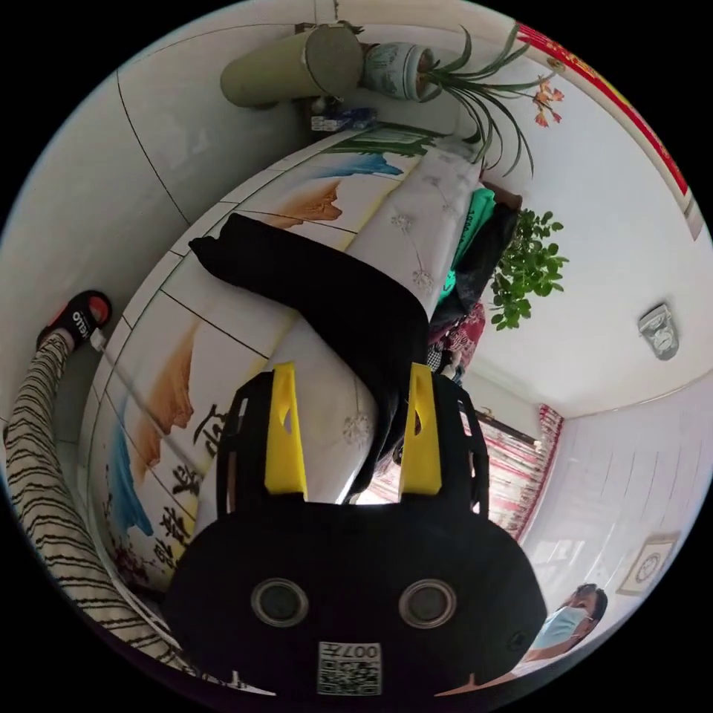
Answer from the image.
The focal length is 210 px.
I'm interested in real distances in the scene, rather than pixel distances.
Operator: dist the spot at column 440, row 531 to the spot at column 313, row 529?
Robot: roughly 0.034 meters
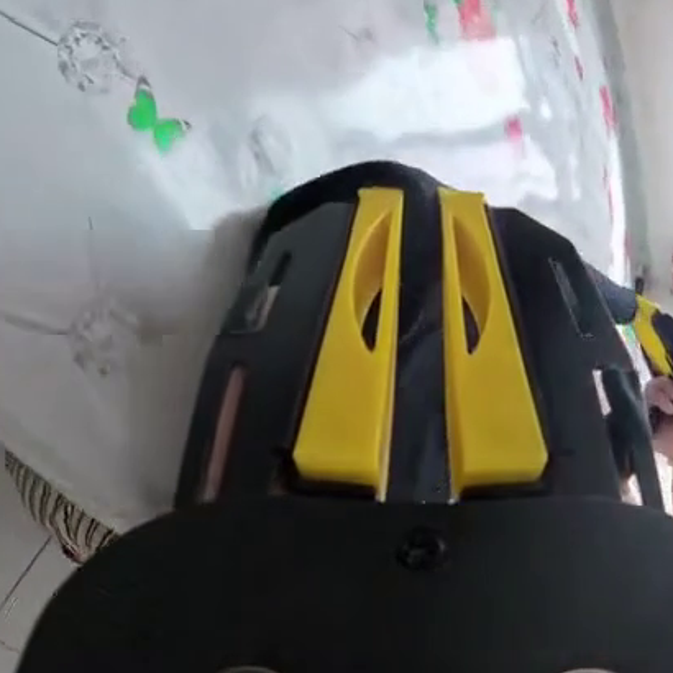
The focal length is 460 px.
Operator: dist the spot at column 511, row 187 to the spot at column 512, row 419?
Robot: roughly 0.568 meters
